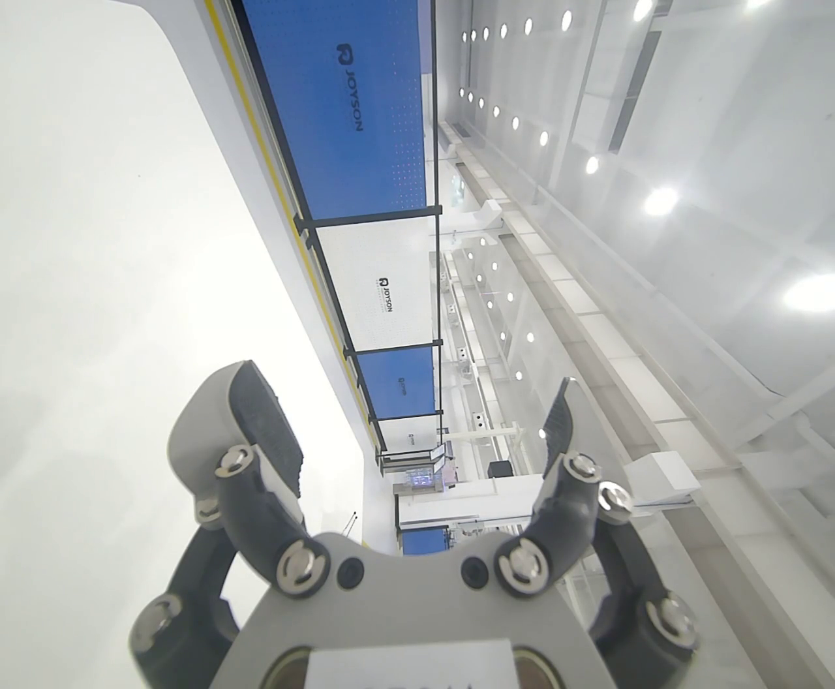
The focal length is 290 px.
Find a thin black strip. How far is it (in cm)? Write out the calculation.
Location: (427, 211)
Edge pixels: (303, 225), (442, 209)
Apparent span = sqrt((442 - 303)^2 + (225 - 209)^2) = 140 px
Real span ≈ 102.0 cm
Distance from the camera = focal length * real span / apparent span = 290 * 102.0 / 140 = 211.3 cm
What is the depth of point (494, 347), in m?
5.971
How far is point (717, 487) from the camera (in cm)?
259.3
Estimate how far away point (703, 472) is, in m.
2.685
